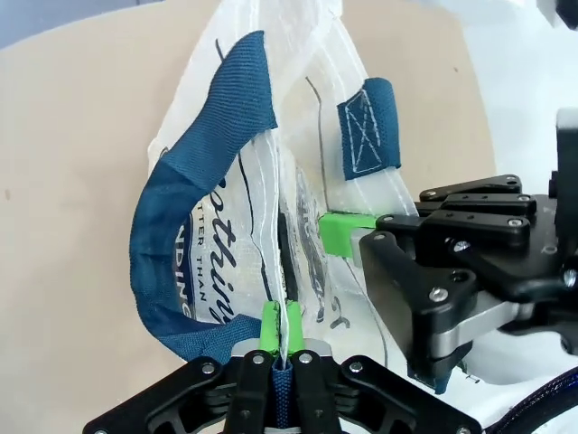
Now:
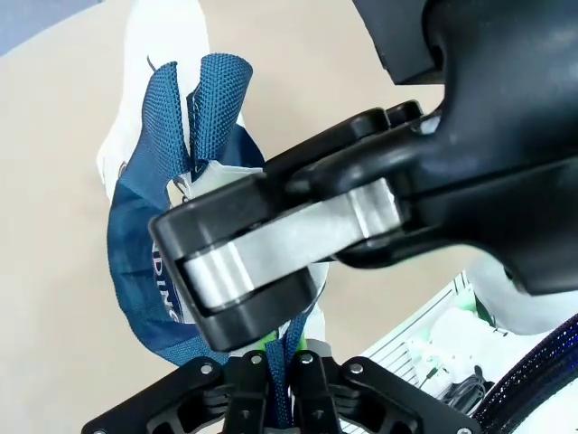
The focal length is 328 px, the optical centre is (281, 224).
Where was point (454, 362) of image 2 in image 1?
hidden
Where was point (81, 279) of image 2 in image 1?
[90, 256]
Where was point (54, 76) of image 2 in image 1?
[104, 54]
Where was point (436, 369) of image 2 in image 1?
hidden
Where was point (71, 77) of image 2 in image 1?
[121, 59]
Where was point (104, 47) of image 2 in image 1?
[158, 38]
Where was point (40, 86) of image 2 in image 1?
[88, 60]
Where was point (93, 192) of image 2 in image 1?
[120, 174]
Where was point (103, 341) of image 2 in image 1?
[98, 321]
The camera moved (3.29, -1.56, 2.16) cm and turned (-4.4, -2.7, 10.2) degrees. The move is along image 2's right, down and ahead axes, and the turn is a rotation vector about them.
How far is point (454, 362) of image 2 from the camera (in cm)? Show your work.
In image 1: hidden, so can't triangulate
Estimated depth: about 66.2 cm
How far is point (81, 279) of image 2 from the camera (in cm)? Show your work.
In image 1: (90, 256)
Lens distortion: too large to triangulate
Estimated depth: about 32.4 cm
